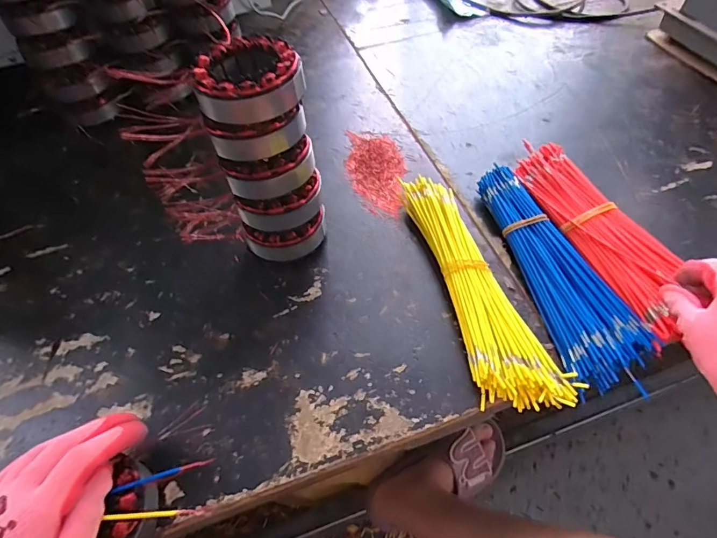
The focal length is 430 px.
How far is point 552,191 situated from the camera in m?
0.466

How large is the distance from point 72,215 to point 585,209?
594mm

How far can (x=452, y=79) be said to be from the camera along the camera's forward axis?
0.643 metres

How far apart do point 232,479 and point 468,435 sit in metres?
0.440

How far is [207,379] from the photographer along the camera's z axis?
385 millimetres

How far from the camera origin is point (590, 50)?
0.678 meters

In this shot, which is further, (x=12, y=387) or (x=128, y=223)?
(x=128, y=223)

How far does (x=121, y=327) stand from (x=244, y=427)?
0.561ft

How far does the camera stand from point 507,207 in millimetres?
462

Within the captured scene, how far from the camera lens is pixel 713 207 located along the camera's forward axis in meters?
0.475

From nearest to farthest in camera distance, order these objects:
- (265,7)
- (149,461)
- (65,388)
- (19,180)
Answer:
(149,461) < (65,388) < (19,180) < (265,7)

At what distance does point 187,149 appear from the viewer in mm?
582

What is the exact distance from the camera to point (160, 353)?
40.5 centimetres

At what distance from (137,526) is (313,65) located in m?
0.644

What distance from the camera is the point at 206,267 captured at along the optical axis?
0.463 metres

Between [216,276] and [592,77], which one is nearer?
[216,276]

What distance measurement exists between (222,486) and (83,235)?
1.139 feet

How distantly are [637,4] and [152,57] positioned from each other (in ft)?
2.609

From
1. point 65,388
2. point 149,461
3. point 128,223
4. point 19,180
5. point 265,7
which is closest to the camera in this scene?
point 149,461

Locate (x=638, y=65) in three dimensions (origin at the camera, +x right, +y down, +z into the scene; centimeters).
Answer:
(42.4, -30.8, 65.2)

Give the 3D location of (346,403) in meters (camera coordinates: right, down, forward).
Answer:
(-0.010, 0.115, 0.366)

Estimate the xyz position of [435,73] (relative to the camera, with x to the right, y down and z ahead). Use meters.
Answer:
(0.117, -0.297, 0.654)

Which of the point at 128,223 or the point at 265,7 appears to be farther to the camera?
the point at 265,7
